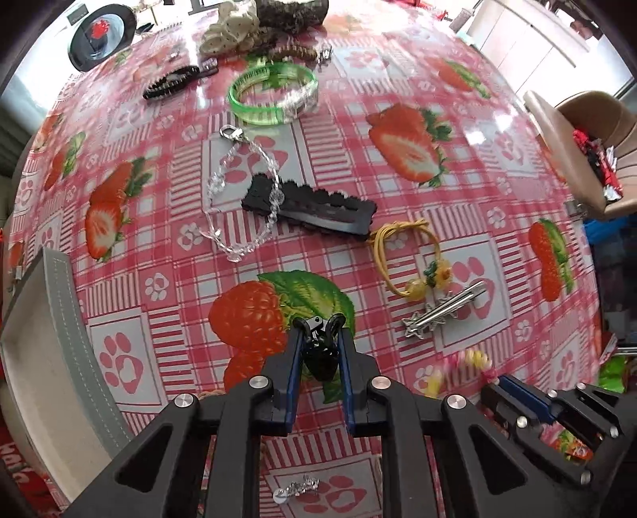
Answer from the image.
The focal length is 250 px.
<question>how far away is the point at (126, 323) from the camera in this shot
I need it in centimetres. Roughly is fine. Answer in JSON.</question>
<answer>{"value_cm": 14}</answer>
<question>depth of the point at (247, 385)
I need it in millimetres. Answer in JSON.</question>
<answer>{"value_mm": 76}</answer>
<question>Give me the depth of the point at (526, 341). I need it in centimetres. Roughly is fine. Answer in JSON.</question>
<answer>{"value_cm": 15}</answer>
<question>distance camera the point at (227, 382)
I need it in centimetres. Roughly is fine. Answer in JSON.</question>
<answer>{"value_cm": 14}</answer>
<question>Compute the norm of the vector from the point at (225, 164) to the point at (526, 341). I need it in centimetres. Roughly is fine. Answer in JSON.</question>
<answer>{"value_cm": 28}</answer>
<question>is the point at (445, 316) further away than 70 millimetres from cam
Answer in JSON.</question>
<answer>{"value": true}</answer>
